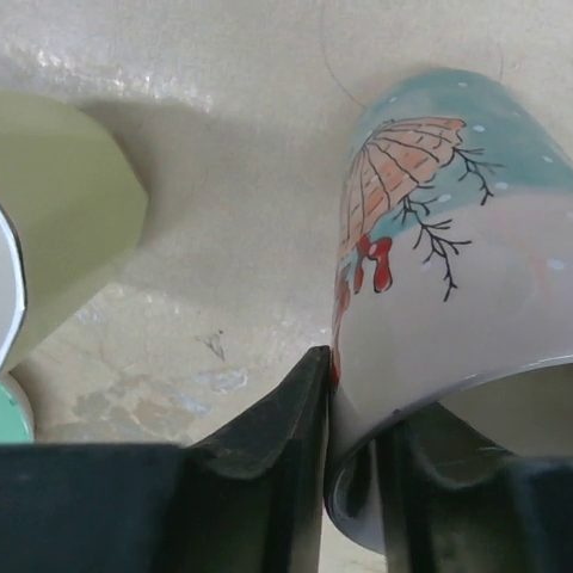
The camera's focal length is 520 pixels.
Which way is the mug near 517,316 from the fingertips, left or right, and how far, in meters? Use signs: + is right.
+0.030
